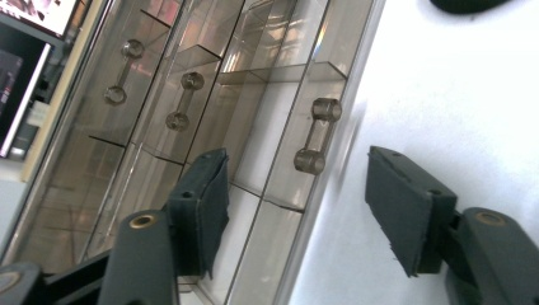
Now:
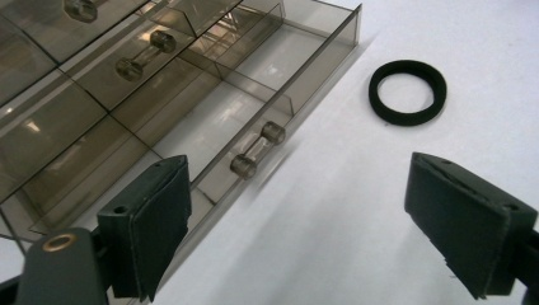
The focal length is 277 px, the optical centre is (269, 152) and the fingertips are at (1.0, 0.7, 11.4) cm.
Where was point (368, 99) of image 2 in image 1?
[433, 1]
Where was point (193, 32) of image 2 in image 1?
[217, 56]
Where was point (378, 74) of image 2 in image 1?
out of view
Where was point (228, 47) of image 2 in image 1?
[255, 47]
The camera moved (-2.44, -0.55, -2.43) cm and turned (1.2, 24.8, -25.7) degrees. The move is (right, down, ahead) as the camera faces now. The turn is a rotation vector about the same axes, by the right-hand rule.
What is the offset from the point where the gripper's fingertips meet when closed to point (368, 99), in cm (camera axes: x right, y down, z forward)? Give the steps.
In image 1: (433, 1)
Lens distortion: small
Without the rotation = (433, 1) rotated by (-1.2, -24.8, 25.7) degrees = (337, 80)
Parallax in x = 337 − 368 = -31 px
Pixels from centre = 337 − 269 = 68 px
Depth = (focal length × move right − pixels from centre × move ahead) / parallax = (277 × (-2.44) − 68 × (-2.43)) / (-31) = (-675.88 − (-165.24)) / (-31) = -510.64 / (-31) = 16.5 cm
Right of the camera = (x − centre x) × depth / focal length = (368 − 269) × 16.5 / 277 = 5.9 cm
Down from the camera = (y − centre y) × depth / focal length = (99 − 152) × 16.5 / 277 = -3.2 cm
Offset = (right, down, depth) − fingertips = (5.9, -3.2, 16.5) − (1.0, 0.7, 11.4) = (4.9, -3.9, 5.1) cm
Would the fingertips close on that exact spot? no
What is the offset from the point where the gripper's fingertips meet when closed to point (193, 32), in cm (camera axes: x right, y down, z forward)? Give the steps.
In image 1: (217, 56)
Lens distortion: small
Without the rotation = (217, 56) rotated by (-1.2, -24.8, 25.7) degrees = (136, 4)
Parallax in x = 136 − 193 = -57 px
Pixels from centre = 136 − 269 = -133 px
Depth = (focal length × move right − pixels from centre × move ahead) / parallax = (277 × (-2.44) − (-133) × (-2.43)) / (-57) = (-675.88 − 323.19) / (-57) = -999.07 / (-57) = 17.5 cm
Right of the camera = (x − centre x) × depth / focal length = (193 − 269) × 17.5 / 277 = -4.8 cm
Down from the camera = (y − centre y) × depth / focal length = (32 − 152) × 17.5 / 277 = -7.6 cm
Offset = (right, down, depth) − fingertips = (-4.8, -7.6, 17.5) − (1.0, 0.7, 11.4) = (-5.8, -8.3, 6.1) cm
Would the fingertips close on that exact spot? no
